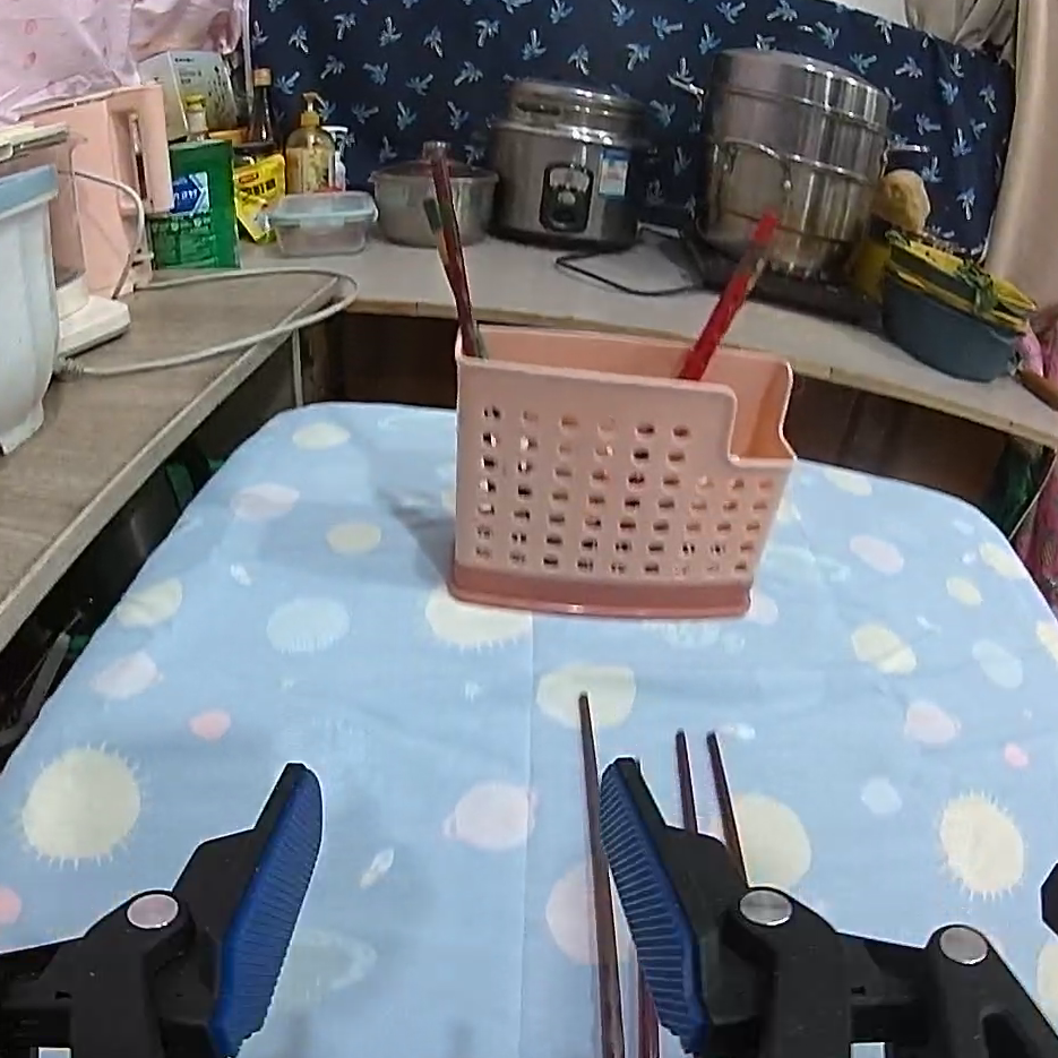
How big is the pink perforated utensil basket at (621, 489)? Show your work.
Real size ≈ 15.9 cm
Opposite edges: (612, 615), (629, 335)
Apparent size = sqrt((629 - 612)^2 + (615 - 335)^2) = 281 px
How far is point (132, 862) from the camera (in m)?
0.267
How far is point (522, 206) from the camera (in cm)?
91.3
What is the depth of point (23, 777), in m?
0.291
